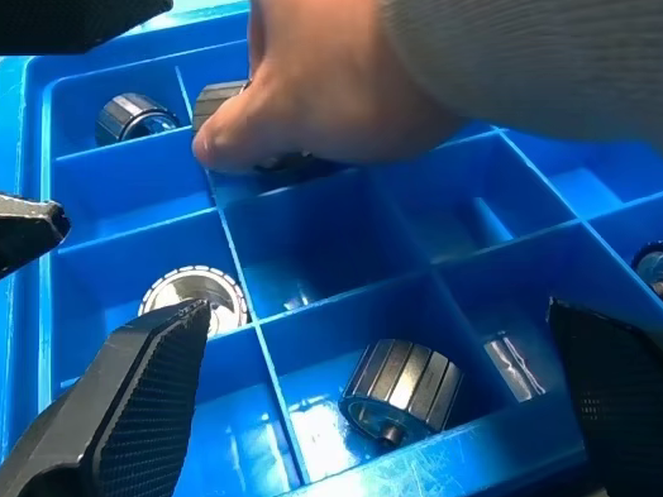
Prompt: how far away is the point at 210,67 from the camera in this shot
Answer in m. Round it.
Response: I'd estimate 0.24 metres.

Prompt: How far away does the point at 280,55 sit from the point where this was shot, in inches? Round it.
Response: That's 5 inches.

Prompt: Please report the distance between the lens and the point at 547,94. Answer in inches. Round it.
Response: The camera is 3 inches from the point at 547,94.

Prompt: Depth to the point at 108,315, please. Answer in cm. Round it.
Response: 19 centimetres or so.

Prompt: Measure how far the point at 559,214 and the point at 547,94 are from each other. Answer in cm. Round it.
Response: Somewhere around 11 centimetres.

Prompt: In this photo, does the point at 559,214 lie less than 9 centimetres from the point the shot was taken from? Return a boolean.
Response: False

